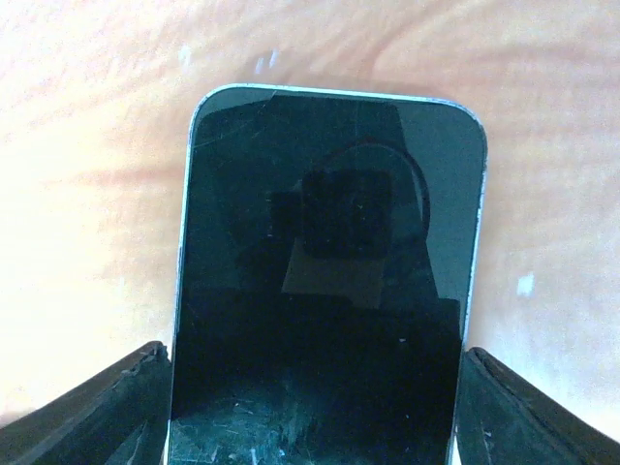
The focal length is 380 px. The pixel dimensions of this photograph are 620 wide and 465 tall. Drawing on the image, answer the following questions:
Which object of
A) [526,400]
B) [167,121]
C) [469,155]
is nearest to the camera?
[526,400]

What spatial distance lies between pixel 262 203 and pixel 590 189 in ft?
0.267

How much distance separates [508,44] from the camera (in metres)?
0.092

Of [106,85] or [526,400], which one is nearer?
[526,400]

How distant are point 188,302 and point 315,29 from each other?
0.077 metres

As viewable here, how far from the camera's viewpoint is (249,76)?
0.103 metres

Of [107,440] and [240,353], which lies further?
[240,353]

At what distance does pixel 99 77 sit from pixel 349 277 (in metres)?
0.092

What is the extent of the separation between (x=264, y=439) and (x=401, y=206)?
2.55 inches

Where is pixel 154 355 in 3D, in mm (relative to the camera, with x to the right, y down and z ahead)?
(-35, 28, 85)

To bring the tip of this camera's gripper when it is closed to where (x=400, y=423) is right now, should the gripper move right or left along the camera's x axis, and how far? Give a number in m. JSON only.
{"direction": "right", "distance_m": 0.020}

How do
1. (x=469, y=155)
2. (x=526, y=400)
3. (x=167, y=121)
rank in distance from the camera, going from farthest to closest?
(x=167, y=121) > (x=469, y=155) > (x=526, y=400)

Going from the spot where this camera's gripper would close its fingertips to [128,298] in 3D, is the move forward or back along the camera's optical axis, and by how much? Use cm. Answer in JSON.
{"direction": "forward", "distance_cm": 2.2}

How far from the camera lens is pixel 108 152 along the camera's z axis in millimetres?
112

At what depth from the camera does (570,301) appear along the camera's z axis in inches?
3.84

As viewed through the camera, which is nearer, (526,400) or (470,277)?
(526,400)

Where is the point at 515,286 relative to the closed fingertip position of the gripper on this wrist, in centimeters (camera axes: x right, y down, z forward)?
(5.3, -1.8, 0.4)

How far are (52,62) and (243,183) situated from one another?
7.5 cm

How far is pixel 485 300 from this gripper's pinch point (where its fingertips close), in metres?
0.048

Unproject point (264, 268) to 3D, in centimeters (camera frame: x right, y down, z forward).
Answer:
(-1.1, 0.9, 9.0)

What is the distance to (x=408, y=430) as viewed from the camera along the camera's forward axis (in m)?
0.090

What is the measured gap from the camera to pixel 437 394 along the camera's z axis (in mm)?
90

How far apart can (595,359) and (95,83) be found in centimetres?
15.8

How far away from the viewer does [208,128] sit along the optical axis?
8.9cm

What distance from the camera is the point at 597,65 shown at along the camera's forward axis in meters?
0.090

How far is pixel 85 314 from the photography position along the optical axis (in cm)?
12.1

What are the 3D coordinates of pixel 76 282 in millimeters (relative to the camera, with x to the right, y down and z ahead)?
(-74, 16, 120)
